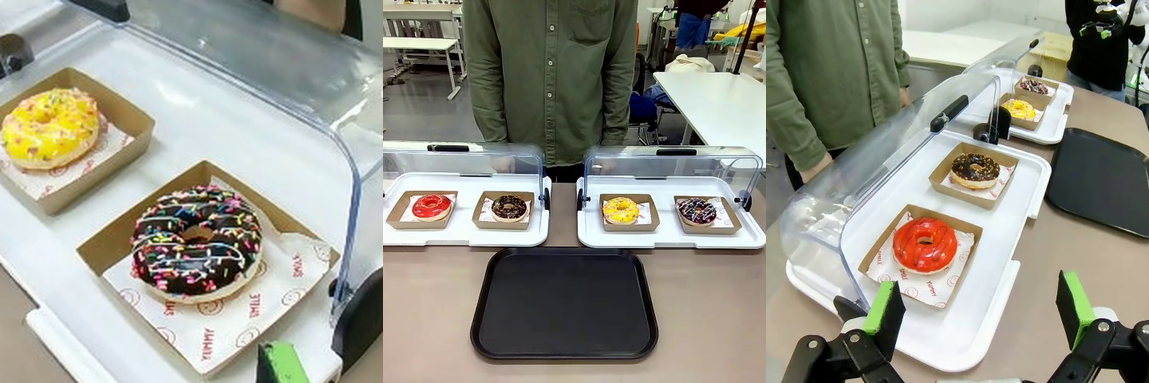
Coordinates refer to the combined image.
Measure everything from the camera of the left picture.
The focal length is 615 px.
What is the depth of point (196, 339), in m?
0.389
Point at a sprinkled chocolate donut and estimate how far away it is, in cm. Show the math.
Pixel: (194, 245)
Opposite edges: (130, 242), (262, 242)
Size in pixels = 262 - 130 = 132 px
Real size ~ 9.0 cm
Distance = focal length * real size / size in pixels = 615 * 9.0 / 132 = 41.9 cm
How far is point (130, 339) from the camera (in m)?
0.413
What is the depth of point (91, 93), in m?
0.574
